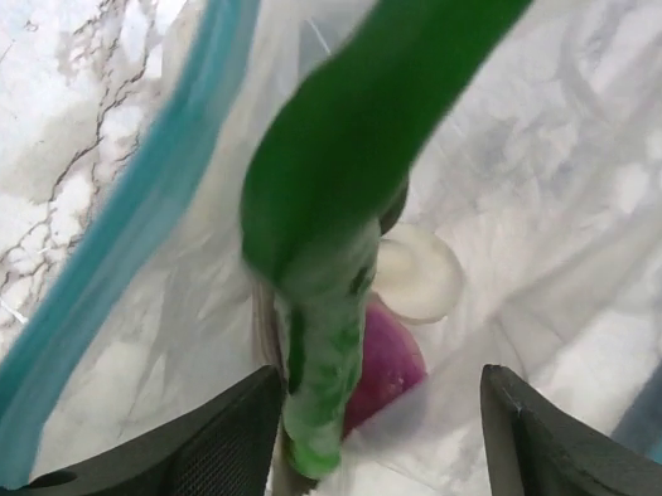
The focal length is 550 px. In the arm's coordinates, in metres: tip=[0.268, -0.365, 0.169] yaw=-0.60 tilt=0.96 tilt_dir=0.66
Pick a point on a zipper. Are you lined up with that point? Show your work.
Zipper: pixel (76, 310)
Spot straight below the gripper: (274, 348)
Offset right in the image ~ -0.092 m
Offset up in the image ~ 0.019 m
Image right, in the arm's axes = (cos(yaw), sin(yaw)) = (cos(-0.60), sin(-0.60)) = (0.825, -0.565)
Image up, in the arm's axes = (-sin(yaw), cos(yaw)) = (0.565, 0.825)
Move = offset right * image right + offset up * image up = -0.092 * (0.825, -0.565) + 0.019 * (0.565, 0.825) = (-0.065, 0.068) m
Goal = tip + move = (0.268, -0.365) + (-0.065, 0.068) = (0.203, -0.297) m
Length of the move = sqrt((-0.065)**2 + 0.068**2) = 0.094 m
Lined up (within 0.02 m)? 0.094 >= 0.02, so no
